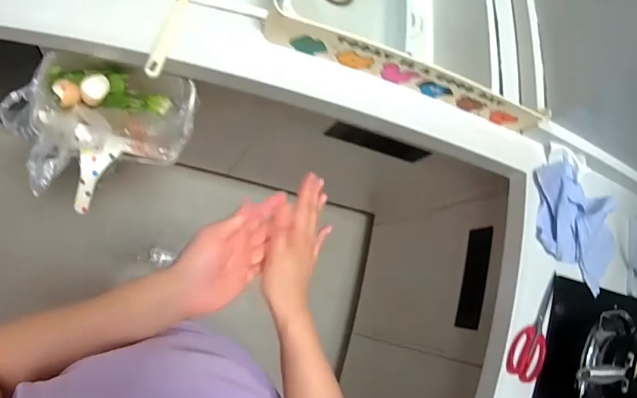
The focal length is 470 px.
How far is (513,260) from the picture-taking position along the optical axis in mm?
755

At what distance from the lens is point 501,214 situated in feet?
2.79

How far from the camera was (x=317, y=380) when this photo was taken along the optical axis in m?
0.45

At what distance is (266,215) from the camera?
46.6cm

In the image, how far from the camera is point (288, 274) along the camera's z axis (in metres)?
0.47

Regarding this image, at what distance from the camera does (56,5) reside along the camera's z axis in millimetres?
555

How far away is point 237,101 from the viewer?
47.70 inches

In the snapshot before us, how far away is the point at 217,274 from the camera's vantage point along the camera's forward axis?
0.40 meters

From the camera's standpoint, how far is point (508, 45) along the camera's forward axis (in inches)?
32.34
